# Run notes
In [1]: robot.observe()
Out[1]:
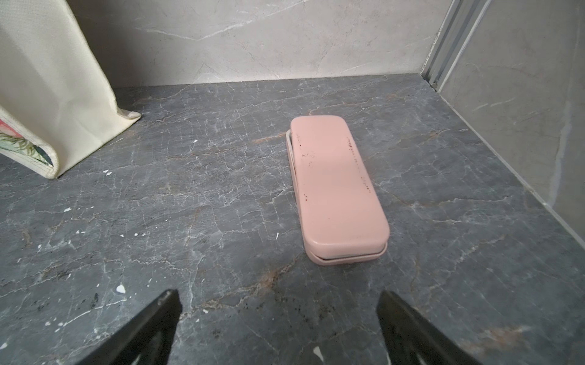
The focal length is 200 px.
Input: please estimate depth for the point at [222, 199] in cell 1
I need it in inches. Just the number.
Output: 8.6
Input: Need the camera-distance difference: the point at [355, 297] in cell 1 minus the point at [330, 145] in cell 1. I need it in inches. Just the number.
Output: -2.6
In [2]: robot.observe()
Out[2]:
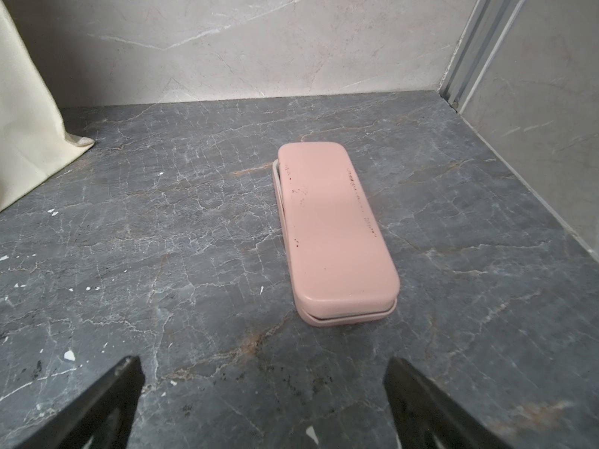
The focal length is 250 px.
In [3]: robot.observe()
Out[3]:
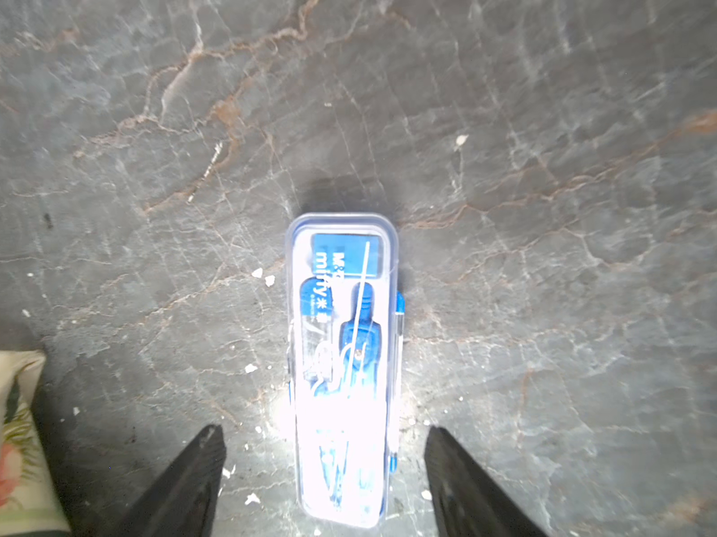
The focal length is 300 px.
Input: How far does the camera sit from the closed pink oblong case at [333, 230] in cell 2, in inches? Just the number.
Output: 7.6
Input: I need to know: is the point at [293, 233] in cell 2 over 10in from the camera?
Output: no
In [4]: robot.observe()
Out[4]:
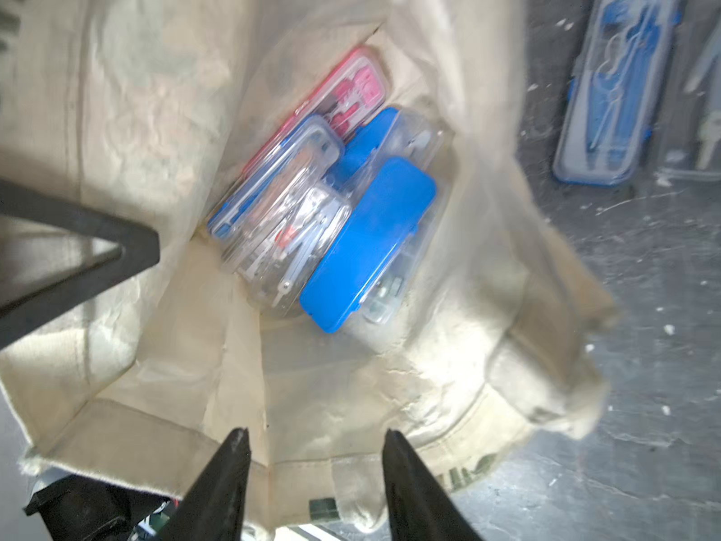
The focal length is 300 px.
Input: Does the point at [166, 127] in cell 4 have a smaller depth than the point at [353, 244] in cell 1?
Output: yes
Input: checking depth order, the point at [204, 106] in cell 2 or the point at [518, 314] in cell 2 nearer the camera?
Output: point at [518, 314] in cell 2
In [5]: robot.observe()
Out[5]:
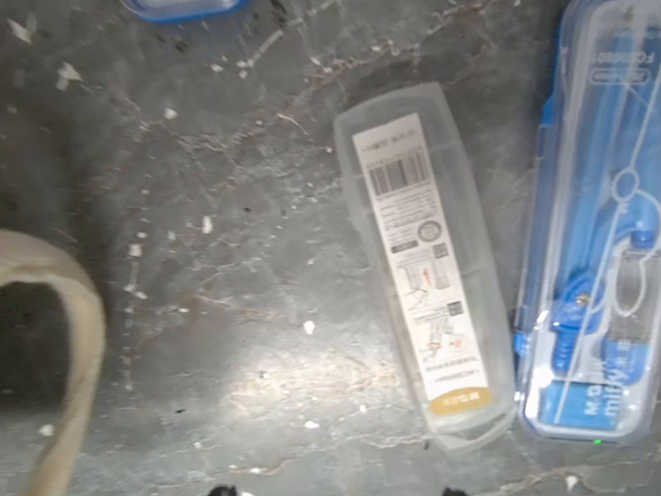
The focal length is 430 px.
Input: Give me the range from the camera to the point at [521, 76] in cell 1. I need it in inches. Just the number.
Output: 10.8
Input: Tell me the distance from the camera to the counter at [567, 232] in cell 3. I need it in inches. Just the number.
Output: 5.3
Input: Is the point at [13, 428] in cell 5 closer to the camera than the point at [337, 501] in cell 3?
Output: no
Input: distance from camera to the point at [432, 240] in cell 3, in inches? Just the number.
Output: 5.5
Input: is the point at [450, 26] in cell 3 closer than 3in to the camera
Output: no
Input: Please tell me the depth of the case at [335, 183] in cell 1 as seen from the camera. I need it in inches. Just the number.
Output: 7.6
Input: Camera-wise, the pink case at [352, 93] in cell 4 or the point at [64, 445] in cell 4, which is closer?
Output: point at [64, 445] in cell 4
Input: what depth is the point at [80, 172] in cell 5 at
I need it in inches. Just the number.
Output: 7.6
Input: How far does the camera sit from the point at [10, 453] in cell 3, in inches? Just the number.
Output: 6.0
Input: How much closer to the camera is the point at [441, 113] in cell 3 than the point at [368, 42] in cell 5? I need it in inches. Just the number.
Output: 1.4
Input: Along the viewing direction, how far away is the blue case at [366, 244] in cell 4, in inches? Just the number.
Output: 10.1
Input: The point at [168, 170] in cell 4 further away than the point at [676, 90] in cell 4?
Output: no
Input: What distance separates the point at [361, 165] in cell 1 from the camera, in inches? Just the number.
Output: 8.1
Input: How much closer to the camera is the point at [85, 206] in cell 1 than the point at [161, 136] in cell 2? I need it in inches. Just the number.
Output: 3.6
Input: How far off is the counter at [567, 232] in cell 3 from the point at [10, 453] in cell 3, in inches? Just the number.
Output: 12.1
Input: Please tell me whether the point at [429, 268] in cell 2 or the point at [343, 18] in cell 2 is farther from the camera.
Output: point at [343, 18] in cell 2
